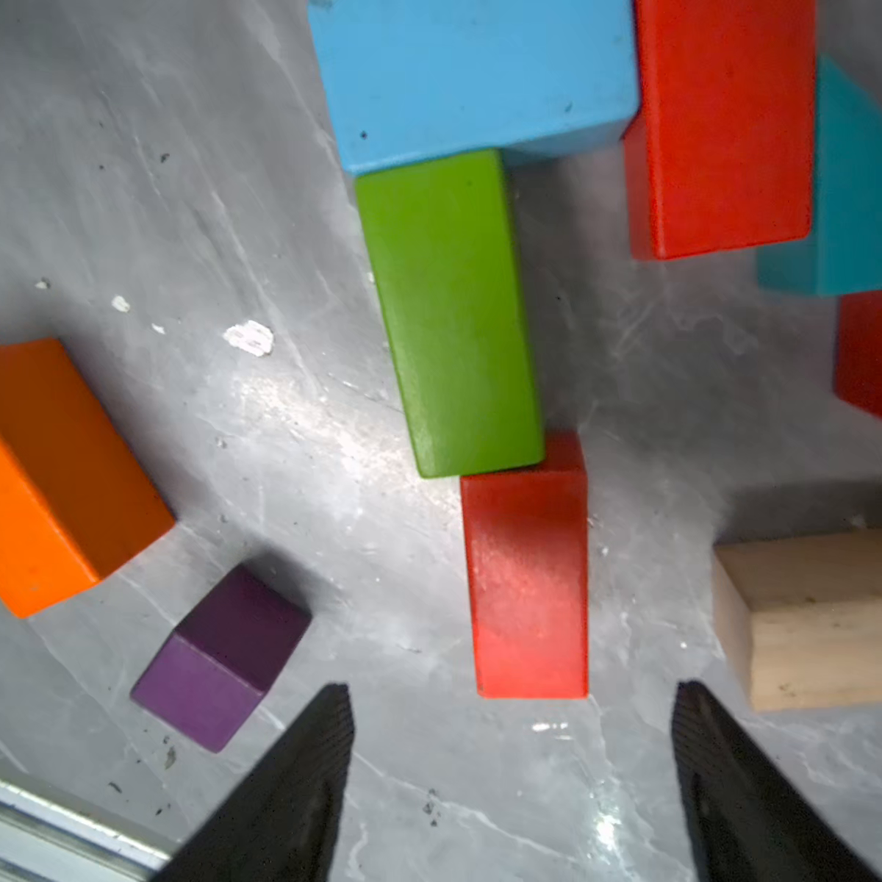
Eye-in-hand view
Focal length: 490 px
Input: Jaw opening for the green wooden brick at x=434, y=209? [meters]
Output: 0.029 m
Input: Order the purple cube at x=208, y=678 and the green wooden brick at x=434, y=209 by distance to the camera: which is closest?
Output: the green wooden brick
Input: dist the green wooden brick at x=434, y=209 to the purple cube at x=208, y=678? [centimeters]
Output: 12.6 cm
